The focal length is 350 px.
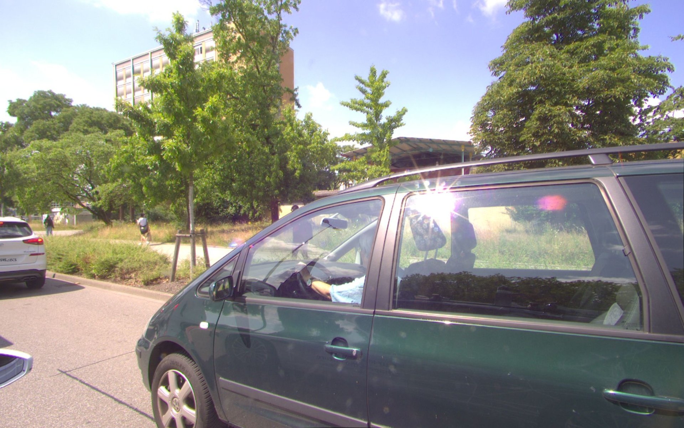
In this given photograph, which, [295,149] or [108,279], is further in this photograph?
[295,149]

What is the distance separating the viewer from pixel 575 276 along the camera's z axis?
2497 mm

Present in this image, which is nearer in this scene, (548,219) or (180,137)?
(548,219)

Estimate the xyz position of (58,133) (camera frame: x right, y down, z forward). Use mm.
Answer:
(-40504, -11969, 49923)

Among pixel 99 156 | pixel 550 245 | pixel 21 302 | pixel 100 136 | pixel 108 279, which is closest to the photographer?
pixel 550 245

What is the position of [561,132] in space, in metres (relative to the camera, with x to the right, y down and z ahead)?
(7.34, -2.85, 11.74)

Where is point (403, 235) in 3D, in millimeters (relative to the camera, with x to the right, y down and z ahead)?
(281, 66, 1602)

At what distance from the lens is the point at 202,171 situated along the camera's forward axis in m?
8.88

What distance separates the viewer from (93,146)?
27134mm

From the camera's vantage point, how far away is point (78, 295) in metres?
7.40

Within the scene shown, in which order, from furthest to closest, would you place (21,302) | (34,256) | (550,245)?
(34,256)
(21,302)
(550,245)

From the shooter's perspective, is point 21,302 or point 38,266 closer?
point 21,302

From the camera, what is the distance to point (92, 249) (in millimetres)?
9935

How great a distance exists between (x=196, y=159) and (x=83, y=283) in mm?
4242

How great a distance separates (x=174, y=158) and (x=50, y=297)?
3645 millimetres

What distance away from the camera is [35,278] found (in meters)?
7.94

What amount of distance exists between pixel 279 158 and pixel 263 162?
88 centimetres

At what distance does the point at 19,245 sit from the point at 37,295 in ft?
3.60

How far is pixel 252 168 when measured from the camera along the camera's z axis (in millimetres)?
19944

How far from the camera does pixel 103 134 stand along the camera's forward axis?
30.0 m

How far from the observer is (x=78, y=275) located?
375 inches

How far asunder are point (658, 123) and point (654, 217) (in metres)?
21.0

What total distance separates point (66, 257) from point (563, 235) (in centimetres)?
1219
